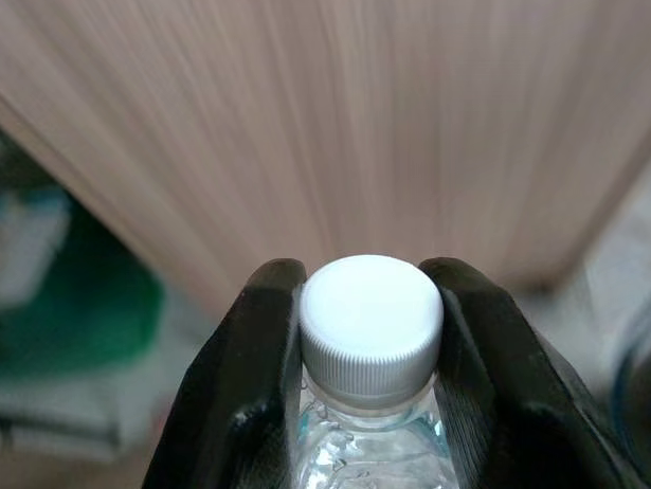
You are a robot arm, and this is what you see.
* **farther target (pixel 508,28, pixel 401,196):** pixel 401,196
* **greater camera distance (pixel 168,88, pixel 297,355):** pixel 168,88
* **nearest to cam (pixel 577,233|pixel 471,95):** pixel 471,95
* **camera depth of pixel 107,340 (centimeters):** 83
* **pixel 401,196 ↔ pixel 297,355 distance (centimeters):** 41
